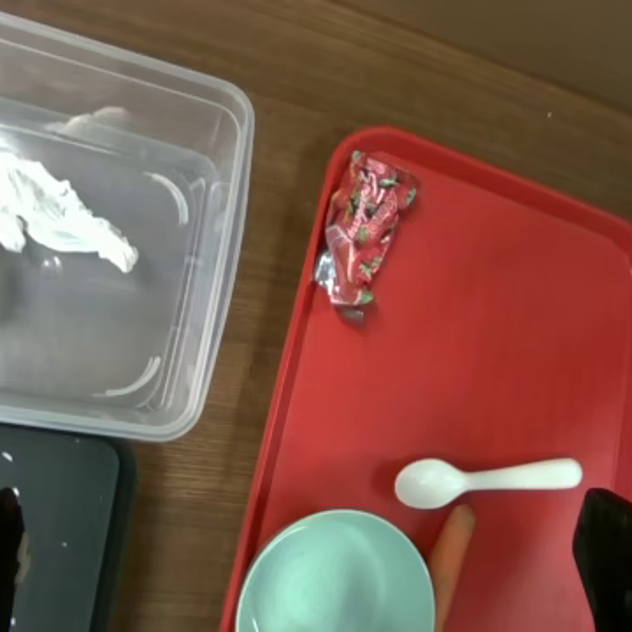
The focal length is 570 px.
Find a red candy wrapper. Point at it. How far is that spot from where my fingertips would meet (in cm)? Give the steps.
Where the fingertips would meet: at (298, 518), depth ≈ 9.5 cm
Red candy wrapper: at (376, 193), depth ≈ 40.4 cm
Forward = object depth − fingertip depth = 40.4 − 9.5 = 30.9 cm
Right of the fingertips ≈ 5.2 cm
Down from the fingertips ≈ -12.1 cm
Distance = √(forward² + right² + down²) = √(30.9² + 5.2² + (-12.1)²) = 33.6 cm
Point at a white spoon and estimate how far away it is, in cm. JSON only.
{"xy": [430, 485], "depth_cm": 38.5}
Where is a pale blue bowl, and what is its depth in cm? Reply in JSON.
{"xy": [336, 580], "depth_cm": 35.5}
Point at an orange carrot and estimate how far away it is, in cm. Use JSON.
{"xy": [446, 559], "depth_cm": 37.2}
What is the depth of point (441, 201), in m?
0.438
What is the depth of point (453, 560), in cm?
37.3
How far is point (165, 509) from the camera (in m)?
0.349
